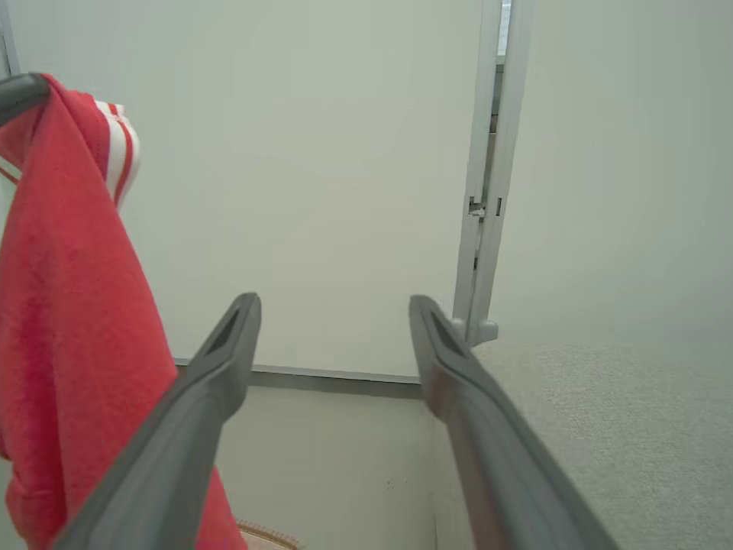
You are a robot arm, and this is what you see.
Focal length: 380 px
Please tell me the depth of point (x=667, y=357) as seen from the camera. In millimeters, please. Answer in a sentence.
The distance from the camera to point (x=667, y=357) is 475 millimeters.

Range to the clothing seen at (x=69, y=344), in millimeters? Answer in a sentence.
Relative to the camera, the clothing seen at (x=69, y=344) sits at a depth of 129 millimeters.

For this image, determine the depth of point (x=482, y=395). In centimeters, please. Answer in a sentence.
Measured from the camera, point (x=482, y=395) is 7.9 centimeters away.

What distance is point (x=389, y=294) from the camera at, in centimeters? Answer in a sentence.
The depth of point (x=389, y=294) is 83.6 centimeters.

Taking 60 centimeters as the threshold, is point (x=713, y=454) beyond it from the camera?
No

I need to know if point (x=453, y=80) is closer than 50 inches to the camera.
Yes

